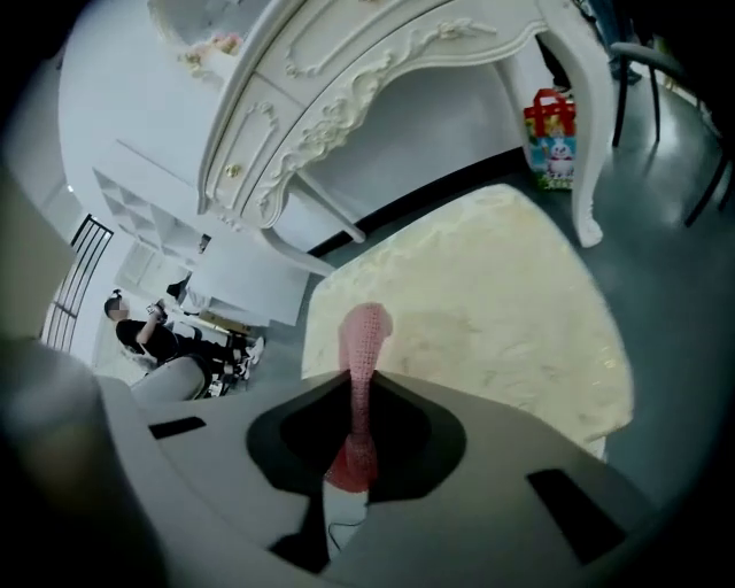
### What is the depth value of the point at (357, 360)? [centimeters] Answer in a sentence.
Seen from the camera, the point at (357, 360) lies at a depth of 10.0 cm.

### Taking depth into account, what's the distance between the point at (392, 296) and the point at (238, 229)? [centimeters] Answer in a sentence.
The real-world distance between the point at (392, 296) and the point at (238, 229) is approximately 60.4 cm.

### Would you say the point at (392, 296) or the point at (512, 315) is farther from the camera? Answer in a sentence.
Of the point at (392, 296) and the point at (512, 315), the one with the larger depth is the point at (392, 296).

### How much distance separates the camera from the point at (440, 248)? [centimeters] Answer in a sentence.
In this image, the depth of the point at (440, 248) is roughly 15.4 cm.

